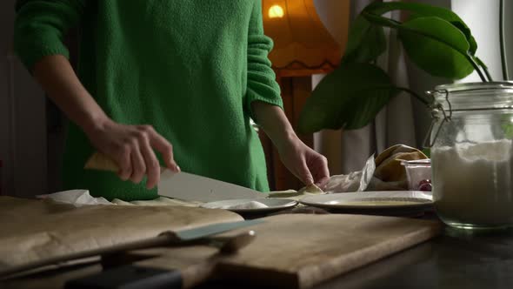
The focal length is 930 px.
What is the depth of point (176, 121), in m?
1.949
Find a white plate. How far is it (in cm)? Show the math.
Position in the image: (372, 199)
Edge pixels: (299, 201), (431, 199)
Size in the image = √((431 - 299)² + (201 - 199)²) = 132 px
Actual size ≈ 21.7 cm
Depth = focal length · actual size / size in the image = 930 · 21.7 / 132 = 152.9 cm
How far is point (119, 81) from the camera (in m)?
1.898
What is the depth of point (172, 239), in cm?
116.0
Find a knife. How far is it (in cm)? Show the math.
Position in the image: (183, 184)
Edge pixels: (86, 163), (265, 196)
Size in the image = √((265 - 86)² + (196 - 163)²) = 182 px
Actual size ≈ 31.5 cm
Depth = focal length · actual size / size in the image = 930 · 31.5 / 182 = 161.0 cm
